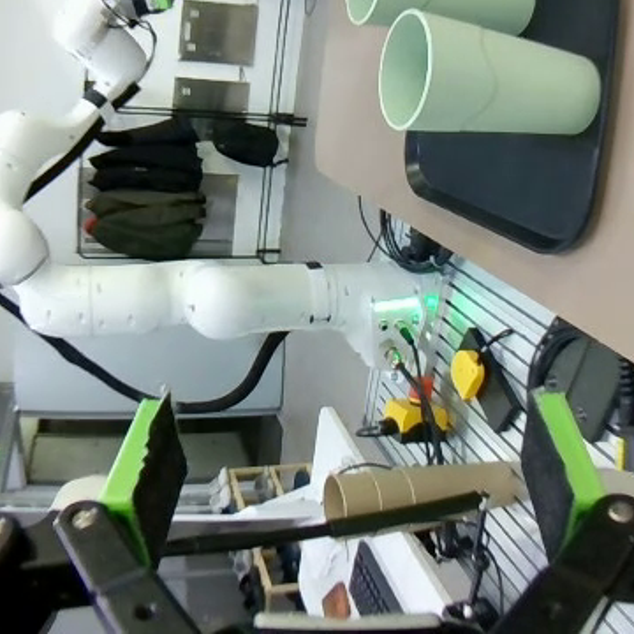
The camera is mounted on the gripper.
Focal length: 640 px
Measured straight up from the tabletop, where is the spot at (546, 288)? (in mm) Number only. 0
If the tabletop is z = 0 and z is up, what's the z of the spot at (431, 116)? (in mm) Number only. 150
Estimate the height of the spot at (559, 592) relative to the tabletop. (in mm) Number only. 291
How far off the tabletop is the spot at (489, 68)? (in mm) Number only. 113
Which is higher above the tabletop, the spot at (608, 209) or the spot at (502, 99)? spot at (502, 99)
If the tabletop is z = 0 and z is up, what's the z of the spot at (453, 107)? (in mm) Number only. 136
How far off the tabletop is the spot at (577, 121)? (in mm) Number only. 18
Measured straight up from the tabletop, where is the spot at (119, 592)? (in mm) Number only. 352
